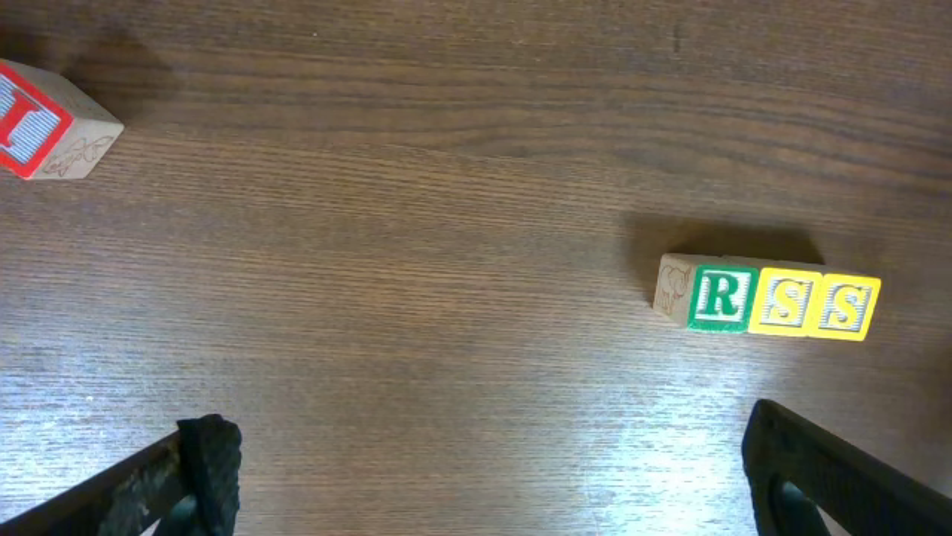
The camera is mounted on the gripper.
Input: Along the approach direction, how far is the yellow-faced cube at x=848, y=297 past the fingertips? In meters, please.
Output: 0.120 m
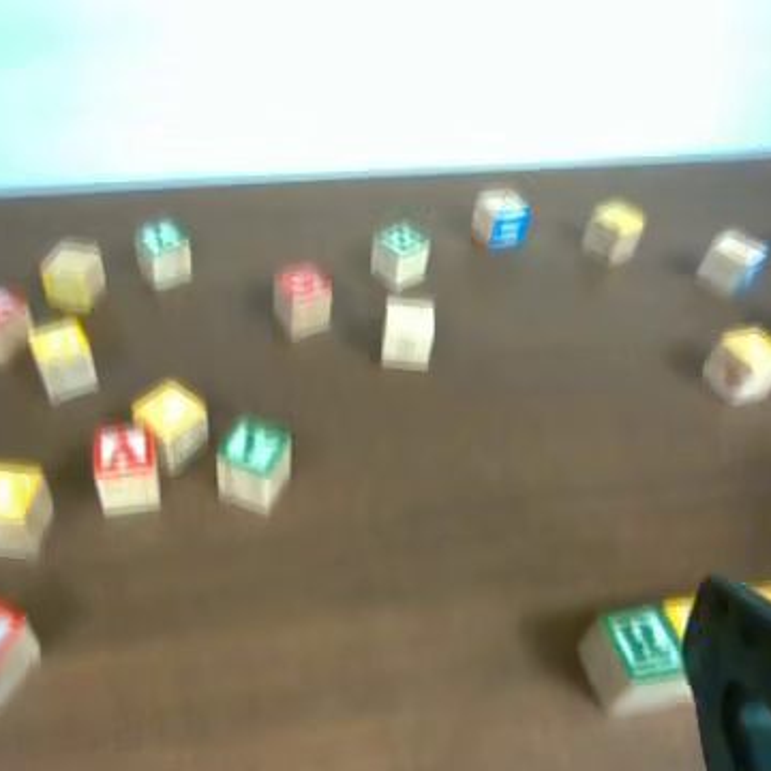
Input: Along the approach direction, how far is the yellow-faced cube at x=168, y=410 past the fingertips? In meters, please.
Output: 0.264 m
